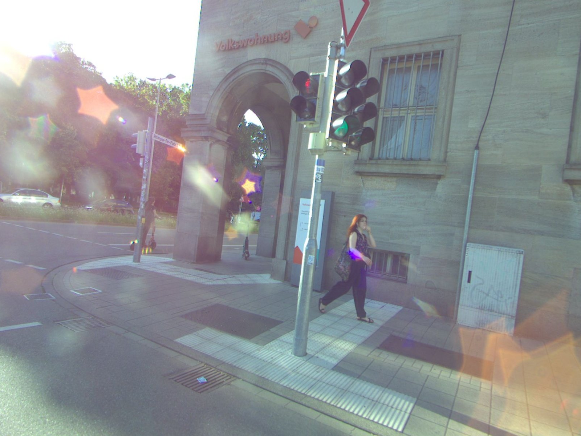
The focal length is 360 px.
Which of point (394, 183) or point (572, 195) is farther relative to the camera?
point (394, 183)

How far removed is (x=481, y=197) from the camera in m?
6.11

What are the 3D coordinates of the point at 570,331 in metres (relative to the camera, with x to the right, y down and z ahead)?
(4.17, 1.62, 5.36)

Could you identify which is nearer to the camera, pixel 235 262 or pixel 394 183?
pixel 394 183

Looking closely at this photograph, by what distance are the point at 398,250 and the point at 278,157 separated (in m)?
7.12

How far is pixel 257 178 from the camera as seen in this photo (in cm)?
6609

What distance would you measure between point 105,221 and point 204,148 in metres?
11.9

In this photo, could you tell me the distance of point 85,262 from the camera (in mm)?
8428

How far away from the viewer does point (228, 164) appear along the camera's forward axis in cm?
1028

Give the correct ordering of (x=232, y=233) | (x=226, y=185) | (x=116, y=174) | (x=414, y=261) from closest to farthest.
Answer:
(x=414, y=261)
(x=226, y=185)
(x=232, y=233)
(x=116, y=174)

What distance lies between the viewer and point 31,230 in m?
12.8

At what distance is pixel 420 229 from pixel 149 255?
7837 mm

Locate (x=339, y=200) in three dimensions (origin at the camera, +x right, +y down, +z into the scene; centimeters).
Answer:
(100, -34, 741)

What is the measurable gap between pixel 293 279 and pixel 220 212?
11.9 feet

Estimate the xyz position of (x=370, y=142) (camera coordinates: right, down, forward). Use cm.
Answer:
(91, -82, 410)

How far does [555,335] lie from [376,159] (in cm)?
399

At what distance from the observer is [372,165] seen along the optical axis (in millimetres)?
6951

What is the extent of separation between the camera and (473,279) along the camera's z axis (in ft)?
19.0

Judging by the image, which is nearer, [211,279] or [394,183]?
[394,183]

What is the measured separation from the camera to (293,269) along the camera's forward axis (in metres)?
7.79

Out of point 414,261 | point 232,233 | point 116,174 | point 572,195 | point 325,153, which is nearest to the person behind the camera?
point 325,153

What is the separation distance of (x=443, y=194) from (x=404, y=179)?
2.40 ft

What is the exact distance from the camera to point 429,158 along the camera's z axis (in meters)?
6.64
